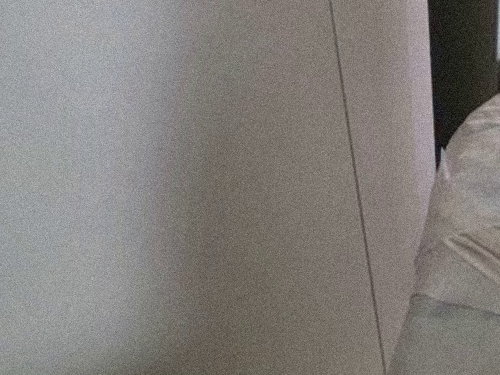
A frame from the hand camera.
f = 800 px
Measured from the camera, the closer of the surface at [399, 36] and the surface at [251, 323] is the surface at [399, 36].
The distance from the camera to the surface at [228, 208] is 46.5 centimetres.
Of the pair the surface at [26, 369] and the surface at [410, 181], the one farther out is the surface at [410, 181].
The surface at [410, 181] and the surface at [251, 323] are 14.1 centimetres apart.
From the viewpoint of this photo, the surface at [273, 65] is 42.3 centimetres away.
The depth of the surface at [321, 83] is 44.7 centimetres.
